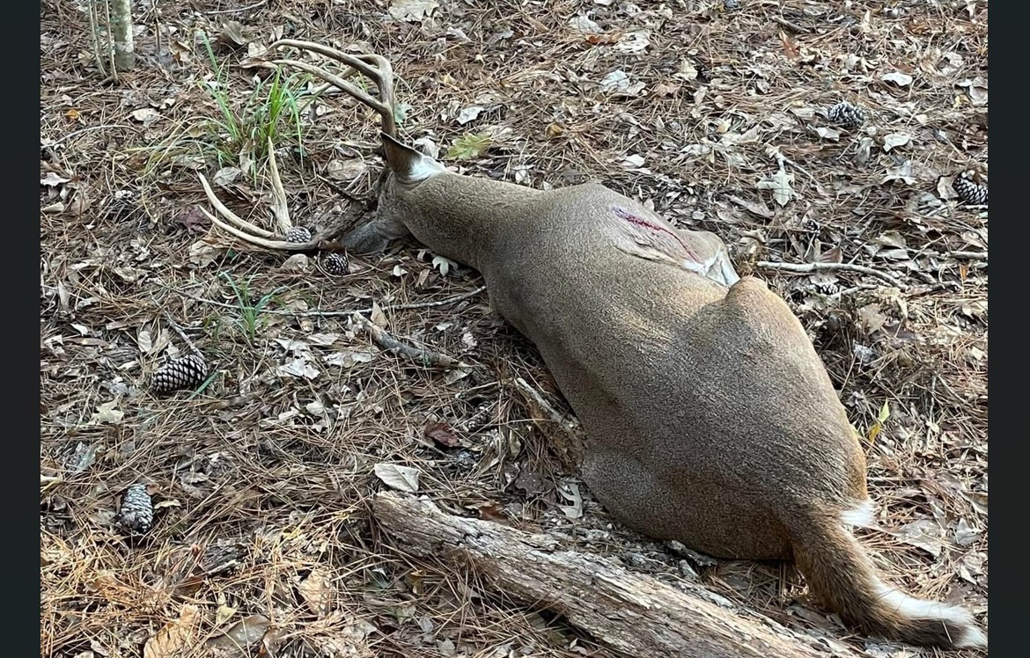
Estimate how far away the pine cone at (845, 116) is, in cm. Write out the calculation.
Endpoints: (827, 109), (865, 119)
Physical size ≈ 21.2 cm
Size in pixels = √((865 − 827)² + (119 − 109)²) = 39 px
Focal length ≈ 880 px
Depth = focal length × physical size / size in pixels = 880 × 21.2 / 39 = 478.4 cm
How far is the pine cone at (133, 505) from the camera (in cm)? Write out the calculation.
Endpoints: (135, 483), (135, 534)
Physical size ≈ 18.8 cm
Size in pixels = 534 − 483 = 51 px
Depth = focal length × physical size / size in pixels = 880 × 18.8 / 51 = 324.4 cm
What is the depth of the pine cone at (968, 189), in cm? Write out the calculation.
Endpoints: (952, 184), (988, 202)
Physical size ≈ 19.5 cm
Size in pixels = √((988 − 952)² + (202 − 184)²) = 40 px
Depth = focal length × physical size / size in pixels = 880 × 19.5 / 40 = 429.0 cm
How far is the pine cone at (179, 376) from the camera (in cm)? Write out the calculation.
Endpoints: (151, 379), (207, 368)
Physical size ≈ 24.8 cm
Size in pixels = √((207 − 151)² + (379 − 368)²) = 57 px
Depth = focal length × physical size / size in pixels = 880 × 24.8 / 57 = 382.9 cm
